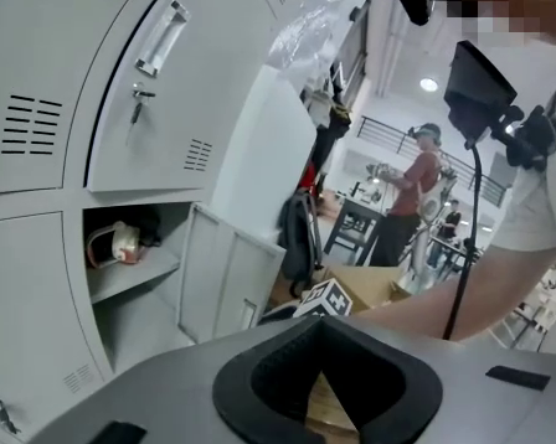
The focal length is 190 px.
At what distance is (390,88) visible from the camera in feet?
14.128

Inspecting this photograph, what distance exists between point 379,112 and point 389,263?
17.921 feet

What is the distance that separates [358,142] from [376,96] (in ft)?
5.241

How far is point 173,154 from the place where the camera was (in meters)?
0.323

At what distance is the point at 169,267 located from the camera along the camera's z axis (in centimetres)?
52.3

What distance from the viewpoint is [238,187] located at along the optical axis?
515mm

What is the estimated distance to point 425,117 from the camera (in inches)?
164.51

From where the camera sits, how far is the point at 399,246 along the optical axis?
1296 mm

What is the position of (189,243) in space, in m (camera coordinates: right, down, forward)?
(-0.233, 0.056, 0.484)

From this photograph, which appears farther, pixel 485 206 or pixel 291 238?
pixel 485 206

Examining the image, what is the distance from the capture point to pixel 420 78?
11.106 ft

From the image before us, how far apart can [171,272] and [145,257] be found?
0.332ft

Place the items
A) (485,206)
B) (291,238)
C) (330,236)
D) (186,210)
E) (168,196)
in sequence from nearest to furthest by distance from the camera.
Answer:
(168,196) < (186,210) < (291,238) < (330,236) < (485,206)

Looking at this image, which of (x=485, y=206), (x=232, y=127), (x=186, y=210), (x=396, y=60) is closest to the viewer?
(x=232, y=127)

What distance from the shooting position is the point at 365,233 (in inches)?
65.63

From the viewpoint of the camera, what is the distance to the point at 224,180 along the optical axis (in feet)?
1.586

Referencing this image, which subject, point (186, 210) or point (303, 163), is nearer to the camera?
point (186, 210)

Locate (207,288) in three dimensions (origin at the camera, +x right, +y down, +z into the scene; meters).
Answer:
(-0.195, 0.178, 0.497)

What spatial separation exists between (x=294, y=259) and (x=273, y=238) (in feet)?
0.479

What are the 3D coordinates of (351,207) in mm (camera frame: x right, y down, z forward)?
(653, -130, 1573)

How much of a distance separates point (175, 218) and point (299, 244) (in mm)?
541

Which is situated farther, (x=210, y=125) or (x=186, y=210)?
(x=186, y=210)

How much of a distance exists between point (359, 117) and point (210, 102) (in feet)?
19.827
